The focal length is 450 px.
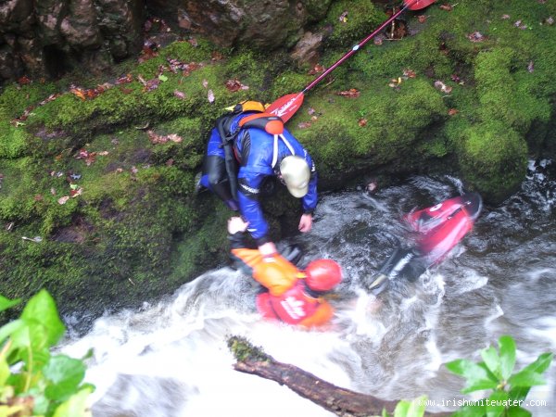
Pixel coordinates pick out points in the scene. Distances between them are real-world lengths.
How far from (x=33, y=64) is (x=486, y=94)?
5.21m

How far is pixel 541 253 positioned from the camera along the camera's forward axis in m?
5.29

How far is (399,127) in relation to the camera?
5480 millimetres

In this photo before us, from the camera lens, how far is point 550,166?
6180 millimetres

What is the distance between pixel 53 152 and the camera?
187 inches

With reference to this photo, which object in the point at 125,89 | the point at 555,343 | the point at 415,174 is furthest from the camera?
the point at 415,174

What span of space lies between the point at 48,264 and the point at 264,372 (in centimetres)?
240

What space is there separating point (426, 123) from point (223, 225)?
2.75 meters

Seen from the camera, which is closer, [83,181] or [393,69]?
[83,181]

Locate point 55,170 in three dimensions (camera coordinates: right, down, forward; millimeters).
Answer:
(-2305, -388, 4691)

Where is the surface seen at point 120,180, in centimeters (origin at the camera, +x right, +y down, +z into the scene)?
(-166, -30, 476)

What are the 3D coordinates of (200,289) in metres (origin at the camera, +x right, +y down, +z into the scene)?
(-0.86, 0.91, 5.07)

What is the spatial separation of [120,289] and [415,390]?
10.0 feet

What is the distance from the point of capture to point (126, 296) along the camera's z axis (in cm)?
476

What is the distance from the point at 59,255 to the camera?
14.7 feet

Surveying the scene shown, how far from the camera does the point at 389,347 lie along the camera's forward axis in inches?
178

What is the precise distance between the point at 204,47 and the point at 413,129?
272cm

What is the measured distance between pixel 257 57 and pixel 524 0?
371 cm

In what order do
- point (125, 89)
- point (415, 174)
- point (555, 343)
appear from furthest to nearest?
point (415, 174) → point (125, 89) → point (555, 343)

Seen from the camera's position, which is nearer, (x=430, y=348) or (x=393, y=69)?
(x=430, y=348)

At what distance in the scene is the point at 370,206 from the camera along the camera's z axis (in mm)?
5926

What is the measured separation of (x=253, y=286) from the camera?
5.09 meters
